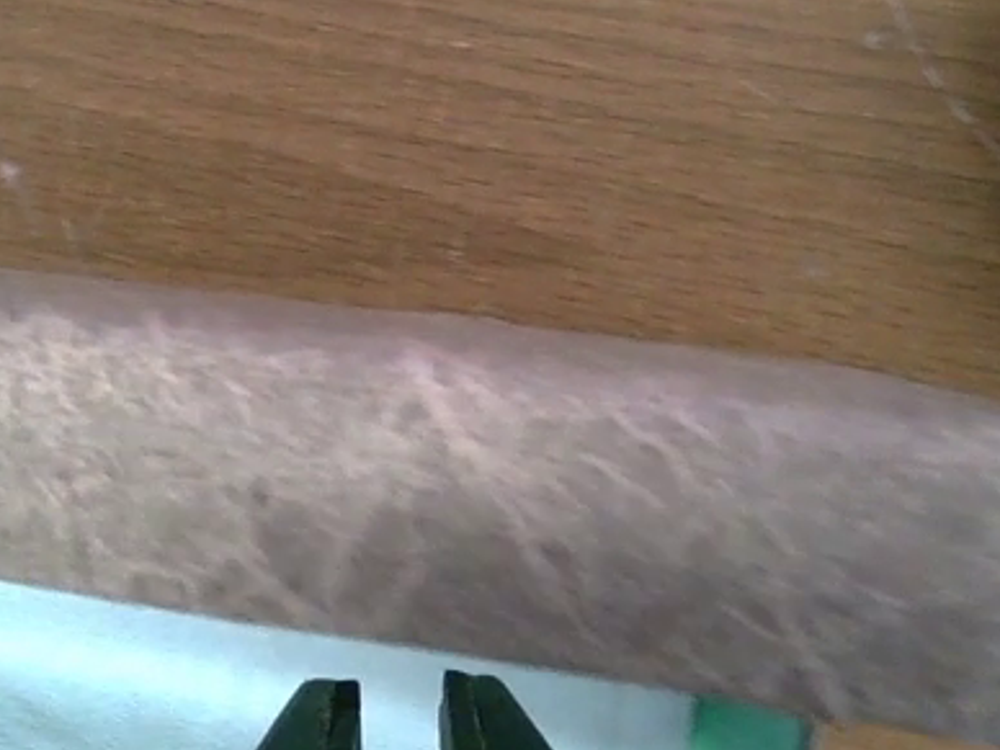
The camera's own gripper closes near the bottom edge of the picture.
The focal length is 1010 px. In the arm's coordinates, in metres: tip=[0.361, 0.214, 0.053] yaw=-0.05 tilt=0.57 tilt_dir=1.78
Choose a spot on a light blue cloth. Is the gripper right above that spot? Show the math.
Light blue cloth: pixel (50, 733)
Where the gripper would land: (446, 665)
Gap right in the image ~ -0.051 m
Gap up in the image ~ -0.008 m
Image right, in the arm's axes = (cos(yaw), sin(yaw)) = (cos(-0.05), sin(-0.05)) = (0.999, -0.050)
Image up, in the arm's axes = (-sin(yaw), cos(yaw)) = (0.050, 0.999)
Move = gap right * image right + gap up * image up = -0.051 * (0.999, -0.050) + (-0.008) * (0.050, 0.999) = (-0.051, -0.005) m
New position = tip + move = (0.361, 0.214) + (-0.051, -0.005) = (0.310, 0.209) m
Length of the move = sqrt((-0.051)**2 + (-0.005)**2) = 0.051 m
Lined up (within 0.02 m)? 0.051 >= 0.02, so no
